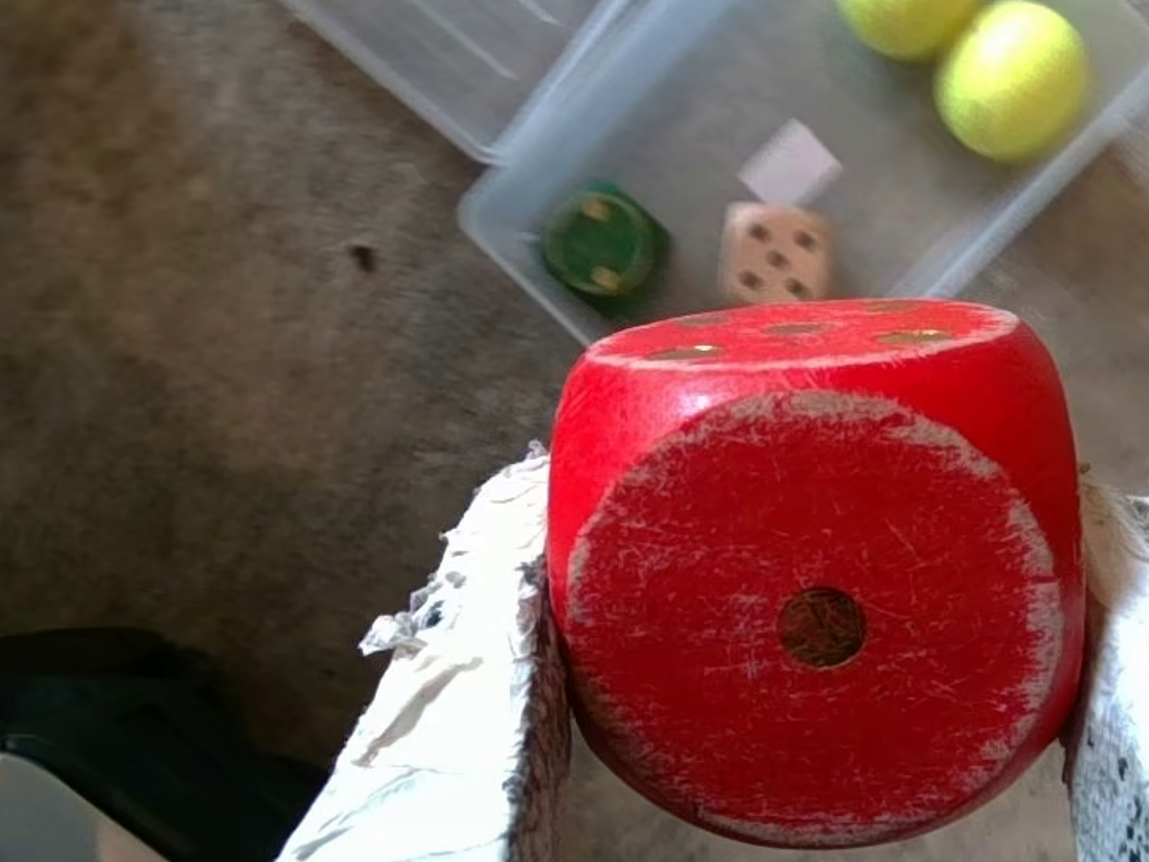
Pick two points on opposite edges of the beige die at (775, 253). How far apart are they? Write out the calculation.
Real size ≈ 5.0 cm
Edge pixels: (722, 251), (830, 257)
Apparent size = √((830 - 722)² + (257 - 251)²) = 108 px
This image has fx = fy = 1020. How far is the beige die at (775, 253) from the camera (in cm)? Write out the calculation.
Distance = focal length · real size / apparent size = 1020 · 5.0 / 108 = 47.2 cm
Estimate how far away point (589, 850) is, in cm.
57.7
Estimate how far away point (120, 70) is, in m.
0.507
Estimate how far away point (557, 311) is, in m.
0.487
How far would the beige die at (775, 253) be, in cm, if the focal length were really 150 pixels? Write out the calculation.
Distance = focal length · real size / apparent size = 150 · 5.0 / 108 = 6.9 cm
